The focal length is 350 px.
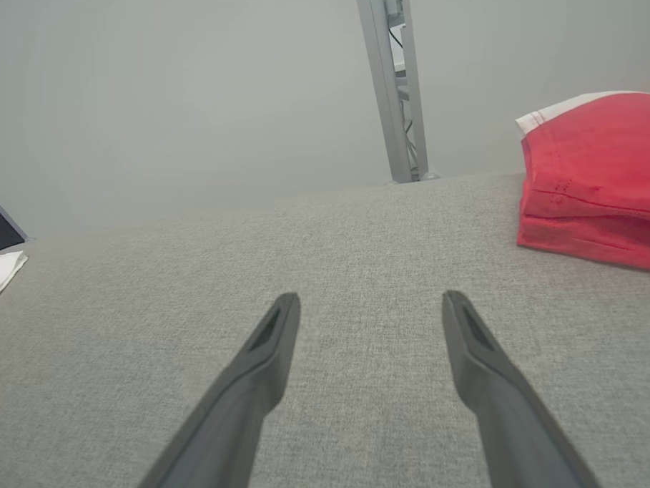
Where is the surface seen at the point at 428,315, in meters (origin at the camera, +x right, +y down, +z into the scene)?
(0.054, 0.037, 0.181)

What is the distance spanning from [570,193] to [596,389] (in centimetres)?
9.8

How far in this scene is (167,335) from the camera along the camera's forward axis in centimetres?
23.3

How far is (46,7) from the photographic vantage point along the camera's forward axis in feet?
1.97

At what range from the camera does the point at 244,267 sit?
0.904 ft

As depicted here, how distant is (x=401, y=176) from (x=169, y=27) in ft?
1.47

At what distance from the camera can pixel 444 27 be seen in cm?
48.4

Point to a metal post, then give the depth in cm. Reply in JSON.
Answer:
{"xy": [390, 86], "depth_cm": 55.1}

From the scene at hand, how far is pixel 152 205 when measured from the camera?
0.81m

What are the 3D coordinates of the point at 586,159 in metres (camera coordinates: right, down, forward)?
(0.164, -0.053, 0.204)

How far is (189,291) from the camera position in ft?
0.88

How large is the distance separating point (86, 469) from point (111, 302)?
143 mm

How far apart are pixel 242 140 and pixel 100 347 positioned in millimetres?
492

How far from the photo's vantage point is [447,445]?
0.13m

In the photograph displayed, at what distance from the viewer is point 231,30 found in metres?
0.56

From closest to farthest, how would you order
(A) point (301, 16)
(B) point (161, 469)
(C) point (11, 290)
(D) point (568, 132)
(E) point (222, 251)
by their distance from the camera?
1. (B) point (161, 469)
2. (D) point (568, 132)
3. (E) point (222, 251)
4. (C) point (11, 290)
5. (A) point (301, 16)

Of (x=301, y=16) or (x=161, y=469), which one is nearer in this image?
(x=161, y=469)

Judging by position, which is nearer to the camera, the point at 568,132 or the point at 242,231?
the point at 568,132
